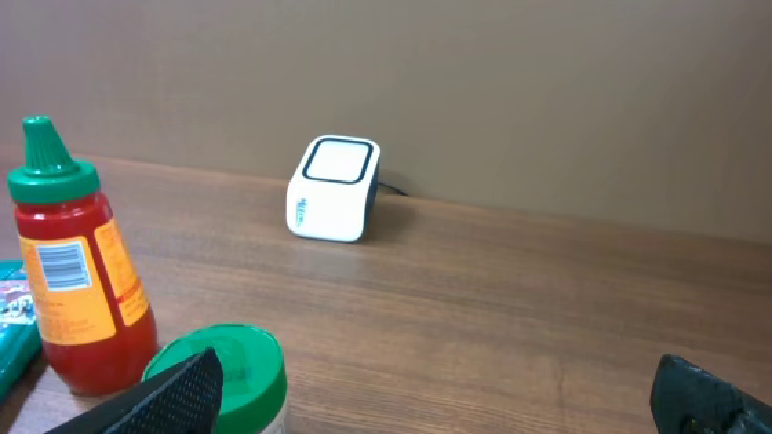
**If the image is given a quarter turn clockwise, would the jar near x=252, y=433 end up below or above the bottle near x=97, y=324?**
Below.

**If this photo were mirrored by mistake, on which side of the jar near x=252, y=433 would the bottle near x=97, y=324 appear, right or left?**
Right.

